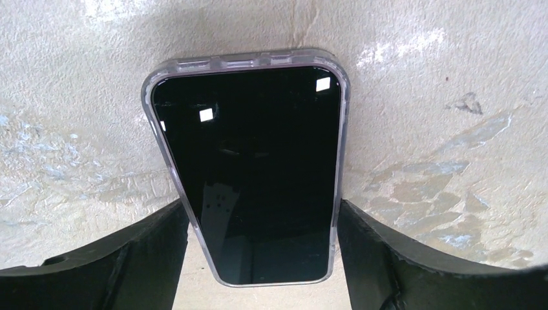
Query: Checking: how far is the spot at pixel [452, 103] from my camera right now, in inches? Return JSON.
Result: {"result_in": 4.5}
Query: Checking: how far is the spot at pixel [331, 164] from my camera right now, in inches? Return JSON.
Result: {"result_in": 4.8}
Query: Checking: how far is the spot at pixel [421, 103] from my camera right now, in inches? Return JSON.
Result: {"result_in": 4.5}
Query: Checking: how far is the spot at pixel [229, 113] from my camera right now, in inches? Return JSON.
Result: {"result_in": 4.2}
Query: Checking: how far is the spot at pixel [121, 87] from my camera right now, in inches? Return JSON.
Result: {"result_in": 4.2}
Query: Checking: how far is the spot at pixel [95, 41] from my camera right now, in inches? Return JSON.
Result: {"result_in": 3.7}
